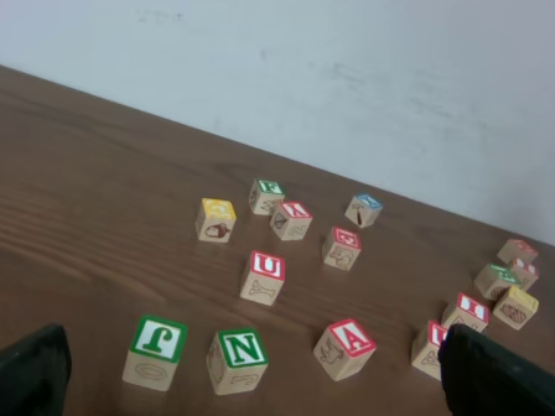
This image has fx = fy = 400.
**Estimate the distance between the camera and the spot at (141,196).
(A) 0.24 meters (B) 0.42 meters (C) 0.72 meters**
B

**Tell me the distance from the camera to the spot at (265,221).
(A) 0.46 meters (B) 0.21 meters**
A

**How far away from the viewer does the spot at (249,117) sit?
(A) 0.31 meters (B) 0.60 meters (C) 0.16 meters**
B

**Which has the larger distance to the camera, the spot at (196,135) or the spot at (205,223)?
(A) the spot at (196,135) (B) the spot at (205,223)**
A

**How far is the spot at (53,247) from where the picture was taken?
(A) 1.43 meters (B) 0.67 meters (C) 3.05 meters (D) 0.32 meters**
D

